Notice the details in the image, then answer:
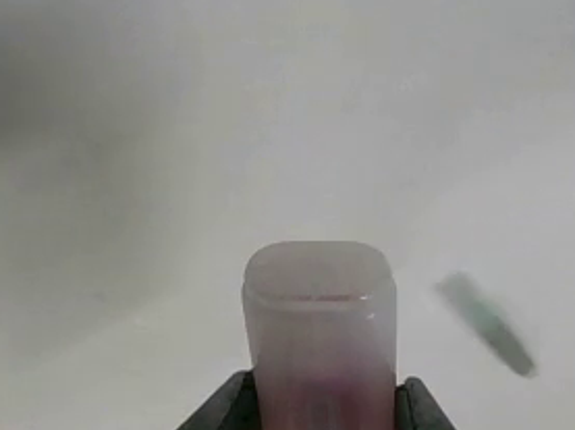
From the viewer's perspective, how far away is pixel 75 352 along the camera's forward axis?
0.26 m

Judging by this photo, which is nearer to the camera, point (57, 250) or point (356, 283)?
point (356, 283)

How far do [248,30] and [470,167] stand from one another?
0.10 metres

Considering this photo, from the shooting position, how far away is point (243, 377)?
0.451 feet

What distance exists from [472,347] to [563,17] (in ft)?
0.62

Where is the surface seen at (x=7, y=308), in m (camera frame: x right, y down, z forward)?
(-0.078, 0.026, 0.233)

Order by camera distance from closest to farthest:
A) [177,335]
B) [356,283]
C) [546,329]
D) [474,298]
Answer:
[356,283]
[177,335]
[474,298]
[546,329]

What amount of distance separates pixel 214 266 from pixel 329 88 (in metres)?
0.07

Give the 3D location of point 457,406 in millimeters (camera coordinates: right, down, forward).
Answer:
(90, 101, 419)

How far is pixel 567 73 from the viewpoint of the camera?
231mm

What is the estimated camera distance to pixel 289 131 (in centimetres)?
21.4

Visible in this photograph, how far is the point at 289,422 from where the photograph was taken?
0.14m

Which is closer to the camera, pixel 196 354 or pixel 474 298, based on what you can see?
pixel 196 354

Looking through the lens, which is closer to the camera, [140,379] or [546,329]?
[140,379]

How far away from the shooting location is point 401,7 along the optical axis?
0.19 metres

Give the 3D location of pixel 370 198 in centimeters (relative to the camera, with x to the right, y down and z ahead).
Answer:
(2.5, -0.5, 24.7)

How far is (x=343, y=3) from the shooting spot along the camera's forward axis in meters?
0.19

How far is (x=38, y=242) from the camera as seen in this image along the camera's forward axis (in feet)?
0.71

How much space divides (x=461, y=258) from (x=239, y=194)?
105 millimetres

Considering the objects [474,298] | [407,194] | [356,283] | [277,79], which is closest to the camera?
[356,283]

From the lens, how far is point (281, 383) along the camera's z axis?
0.441 ft

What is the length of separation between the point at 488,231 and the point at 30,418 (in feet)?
0.57

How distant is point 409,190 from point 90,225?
0.313ft
